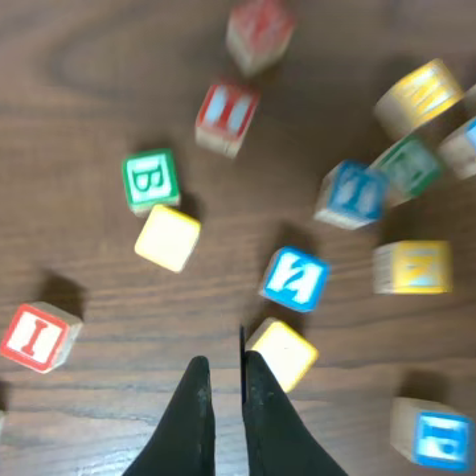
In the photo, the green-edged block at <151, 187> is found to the left of the gripper.
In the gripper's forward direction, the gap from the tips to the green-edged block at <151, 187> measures 17.2 cm.
